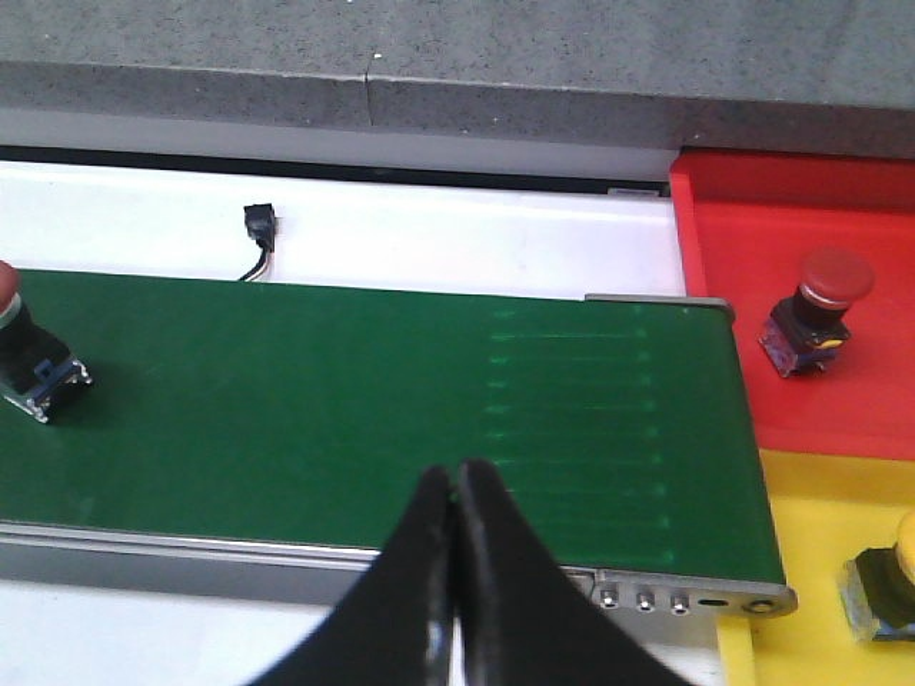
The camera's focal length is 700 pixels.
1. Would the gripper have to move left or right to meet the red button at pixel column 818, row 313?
right
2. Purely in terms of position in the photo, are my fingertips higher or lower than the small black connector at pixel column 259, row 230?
lower
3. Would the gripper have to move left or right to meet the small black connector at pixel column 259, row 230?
left
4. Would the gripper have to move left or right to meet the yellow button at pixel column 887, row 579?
right
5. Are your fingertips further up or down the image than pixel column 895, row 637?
up
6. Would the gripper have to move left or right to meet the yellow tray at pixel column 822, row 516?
right
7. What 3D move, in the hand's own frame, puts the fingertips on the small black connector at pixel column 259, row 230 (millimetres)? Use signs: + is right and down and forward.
-145, 43, 400
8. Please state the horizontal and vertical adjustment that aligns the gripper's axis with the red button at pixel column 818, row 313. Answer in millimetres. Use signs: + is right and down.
196, 59
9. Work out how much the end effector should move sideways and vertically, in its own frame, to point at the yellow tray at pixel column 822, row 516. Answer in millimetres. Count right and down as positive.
188, 152
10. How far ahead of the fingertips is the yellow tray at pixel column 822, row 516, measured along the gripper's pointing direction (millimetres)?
216
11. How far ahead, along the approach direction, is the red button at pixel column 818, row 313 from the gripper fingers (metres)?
0.271
